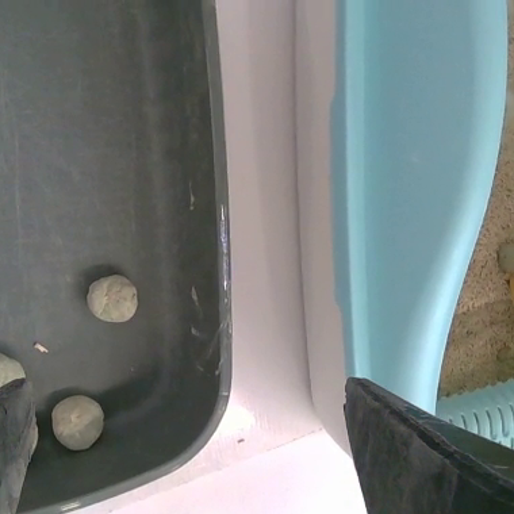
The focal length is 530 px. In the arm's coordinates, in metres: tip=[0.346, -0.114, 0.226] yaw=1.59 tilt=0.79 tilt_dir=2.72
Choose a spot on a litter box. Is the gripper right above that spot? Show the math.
Litter box: pixel (415, 88)
Going straight down, the gripper lands at: (62, 302)
Gap right in the picture ≈ 0.165 m
Gap up in the picture ≈ 0.117 m
Picture right, in the arm's axes = (cos(yaw), sin(yaw)) = (cos(1.59), sin(1.59)) = (-0.019, 1.000)
Picture up, in the arm's axes = (-sin(yaw), cos(yaw)) = (-1.000, -0.019)
Move = gap right × picture right + gap up × picture up = 0.165 × (-0.019, 1.000) + 0.117 × (-1.000, -0.019) = (-0.120, 0.163) m
Goal = tip + move = (0.346, -0.114) + (-0.120, 0.163) = (0.226, 0.049) m
Distance to move = √((-0.120)² + 0.163²) = 0.202 m
Lined up (within 0.02 m)? 0.202 ≥ 0.02, so no
